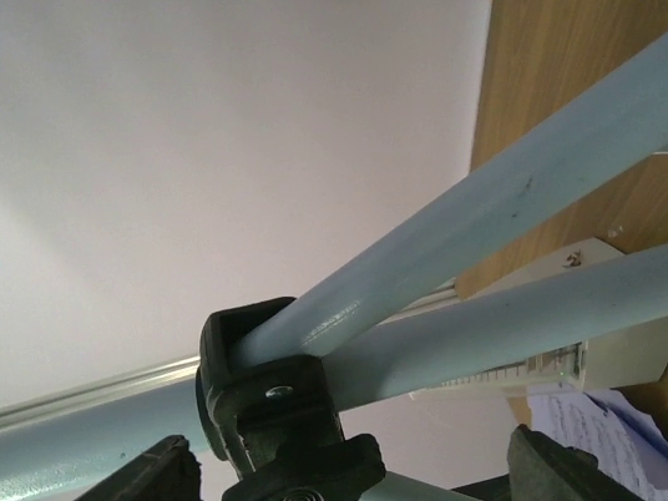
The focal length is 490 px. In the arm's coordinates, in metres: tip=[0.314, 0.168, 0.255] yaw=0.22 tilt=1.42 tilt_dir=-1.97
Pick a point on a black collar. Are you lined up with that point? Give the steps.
Black collar: at (284, 429)
Going straight down, the gripper lands at: (355, 461)
Error right in the image ≈ -0.009 m
Error up in the image ≈ -0.011 m, ignoring height (the point only appears above the landing spot because of the viewpoint)
Image right, in the arm's axes = (cos(yaw), sin(yaw)) = (cos(0.22), sin(0.22)) = (0.976, 0.218)
Image up, in the arm's axes = (-sin(yaw), cos(yaw)) = (-0.218, 0.976)
Move = error right × image right + error up × image up = -0.009 × (0.976, 0.218) + (-0.011) × (-0.218, 0.976) = (-0.006, -0.013) m
Goal = tip + move = (0.314, 0.168) + (-0.006, -0.013) = (0.308, 0.155) m
Distance to move = √((-0.006)² + (-0.013)²) = 0.014 m
Lined up (within 0.02 m)? 0.014 < 0.02, so yes
